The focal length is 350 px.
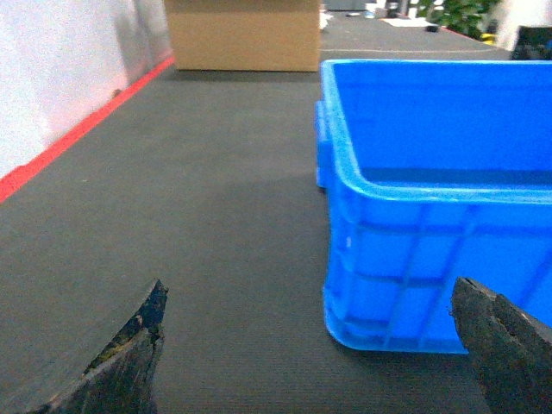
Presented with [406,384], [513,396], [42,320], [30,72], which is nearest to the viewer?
[513,396]

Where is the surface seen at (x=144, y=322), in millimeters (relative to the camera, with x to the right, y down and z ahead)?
(-35, 27, 86)

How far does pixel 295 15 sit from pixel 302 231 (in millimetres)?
806

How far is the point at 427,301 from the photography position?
259mm

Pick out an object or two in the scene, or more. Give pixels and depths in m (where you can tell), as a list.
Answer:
- cardboard box (243, 35)
- dark grey mat (216, 216): 0.468 m

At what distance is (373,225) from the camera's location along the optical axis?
0.219 m

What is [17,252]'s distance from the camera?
1.355 feet

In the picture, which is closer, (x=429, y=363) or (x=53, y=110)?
(x=429, y=363)

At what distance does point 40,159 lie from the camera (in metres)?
0.632

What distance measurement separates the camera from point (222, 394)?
0.917ft

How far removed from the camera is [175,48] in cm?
106.1

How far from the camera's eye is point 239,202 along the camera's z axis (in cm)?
49.5

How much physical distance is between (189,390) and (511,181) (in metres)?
0.509

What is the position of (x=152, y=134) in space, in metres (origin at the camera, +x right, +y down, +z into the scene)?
(-0.267, -0.162, 0.705)

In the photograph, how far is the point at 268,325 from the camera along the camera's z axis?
328 millimetres

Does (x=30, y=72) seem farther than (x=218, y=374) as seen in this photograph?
Yes

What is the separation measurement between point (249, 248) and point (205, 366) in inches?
5.88

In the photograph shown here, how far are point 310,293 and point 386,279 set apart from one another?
0.123 meters
